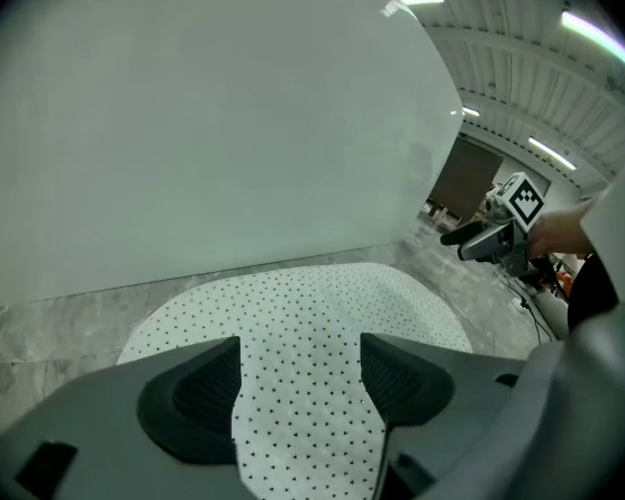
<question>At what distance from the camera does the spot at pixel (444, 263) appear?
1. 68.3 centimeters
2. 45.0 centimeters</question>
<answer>1</answer>
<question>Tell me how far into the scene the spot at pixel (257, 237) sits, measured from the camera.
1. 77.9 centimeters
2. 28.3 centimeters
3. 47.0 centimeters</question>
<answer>2</answer>
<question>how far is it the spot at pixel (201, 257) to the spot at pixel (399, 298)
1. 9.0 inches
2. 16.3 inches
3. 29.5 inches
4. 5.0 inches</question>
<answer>2</answer>
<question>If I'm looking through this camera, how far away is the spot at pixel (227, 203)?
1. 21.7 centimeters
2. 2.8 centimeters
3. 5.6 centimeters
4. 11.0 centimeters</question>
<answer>1</answer>
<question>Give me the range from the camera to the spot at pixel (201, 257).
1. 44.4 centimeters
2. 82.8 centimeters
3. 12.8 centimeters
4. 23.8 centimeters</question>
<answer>4</answer>
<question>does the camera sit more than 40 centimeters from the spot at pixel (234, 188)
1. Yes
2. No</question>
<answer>2</answer>
